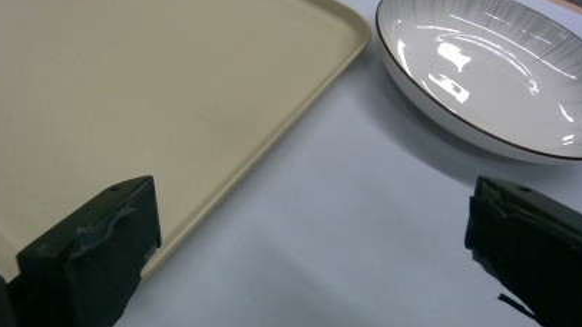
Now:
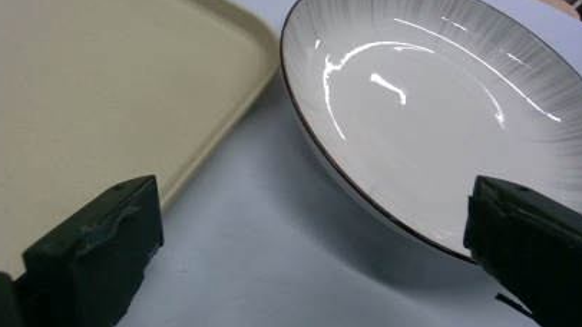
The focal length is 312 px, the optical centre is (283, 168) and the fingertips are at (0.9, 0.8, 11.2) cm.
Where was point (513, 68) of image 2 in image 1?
[548, 51]
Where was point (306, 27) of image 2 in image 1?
[387, 17]
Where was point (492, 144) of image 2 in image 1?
[528, 105]
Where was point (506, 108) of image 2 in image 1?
[542, 81]
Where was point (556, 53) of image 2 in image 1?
[581, 40]
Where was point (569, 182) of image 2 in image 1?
out of view
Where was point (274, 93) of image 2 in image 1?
[365, 59]
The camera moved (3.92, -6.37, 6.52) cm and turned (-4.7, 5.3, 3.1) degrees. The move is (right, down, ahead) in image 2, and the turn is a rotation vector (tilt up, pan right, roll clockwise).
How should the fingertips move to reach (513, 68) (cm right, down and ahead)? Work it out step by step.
Match in image 1: (548, 51)
Lens distortion: small
With the camera's turn undone = (548, 51) rotated by (4.7, -5.3, -3.1) degrees = (503, 17)
Disparity in y = 17 − 68 = -51 px
Pixels from centre = 17 − 168 = -151 px
Depth = (focal length × move down − pixels from centre × move ahead) / disparity = (312 × (-6.37) − (-151) × 6.52) / (-51) = (-1987.44 − (-984.52)) / (-51) = -1002.92 / (-51) = 19.7 cm
Right of the camera ≈ 14.7 cm
Down from the camera ≈ -6.4 cm
From the fingertips = (right, down, depth) − fingertips = (14.7, -6.4, 19.7) − (0.9, 0.8, 11.2) = (13.8, -7.2, 8.5) cm
Would the fingertips close on that exact spot? no
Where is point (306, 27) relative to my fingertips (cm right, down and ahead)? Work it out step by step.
Match in image 1: (387, 17)
Lens distortion: small
With the camera's turn undone = (387, 17) rotated by (4.7, -5.3, -3.1) degrees = (351, -16)
Disparity in x = 351 − 306 = 45 px
Pixels from centre = 351 − 283 = 68 px
Depth = (focal length × move right − pixels from centre × move ahead) / disparity = (312 × 3.92 − 68 × 6.52) / 45 = (1223.04 − 443.36) / 45 = 779.68 / 45 = 17.3 cm
Right of the camera = (x − centre x) × depth / focal length = (306 − 283) × 17.3 / 312 = 1.3 cm
Down from the camera = (y − centre y) × depth / focal length = (27 − 168) × 17.3 / 312 = -7.8 cm
From the fingertips = (right, down, depth) − fingertips = (1.3, -7.8, 17.3) − (0.9, 0.8, 11.2) = (0.4, -8.6, 6.1) cm
Would the fingertips close on that exact spot? no
